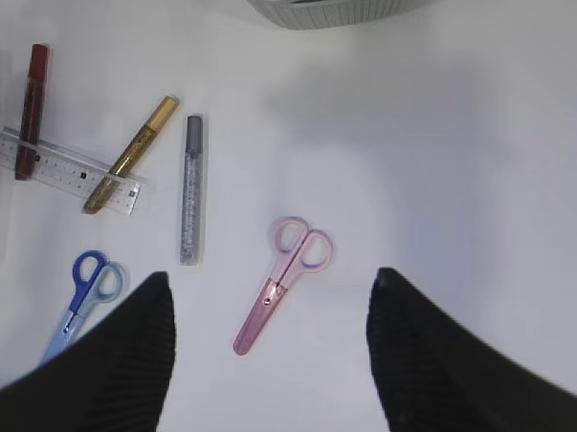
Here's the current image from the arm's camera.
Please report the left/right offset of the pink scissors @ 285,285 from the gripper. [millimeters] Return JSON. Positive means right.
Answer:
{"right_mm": 18}
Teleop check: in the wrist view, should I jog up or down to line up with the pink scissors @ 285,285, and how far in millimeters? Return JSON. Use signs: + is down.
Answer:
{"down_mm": 163}
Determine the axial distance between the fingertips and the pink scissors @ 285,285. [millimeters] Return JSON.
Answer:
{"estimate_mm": 218}
